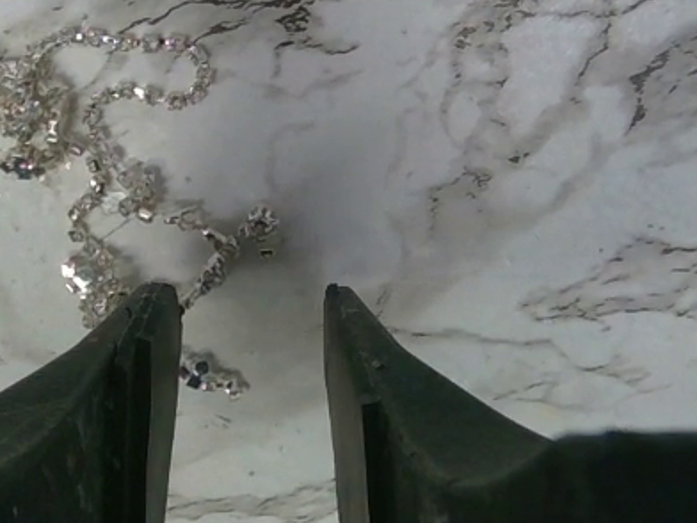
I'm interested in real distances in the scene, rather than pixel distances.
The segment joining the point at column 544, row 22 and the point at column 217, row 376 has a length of 0.101 metres.
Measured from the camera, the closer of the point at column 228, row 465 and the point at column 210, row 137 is the point at column 210, row 137.
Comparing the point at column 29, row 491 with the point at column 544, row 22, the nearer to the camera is the point at column 29, row 491.
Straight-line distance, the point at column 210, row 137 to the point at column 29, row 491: 0.094 metres.
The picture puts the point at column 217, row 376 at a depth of 0.175 metres.
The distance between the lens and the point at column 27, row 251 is 0.157 metres.
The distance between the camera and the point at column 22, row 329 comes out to 0.168 metres.
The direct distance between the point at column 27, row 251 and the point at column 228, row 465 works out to 0.071 metres.
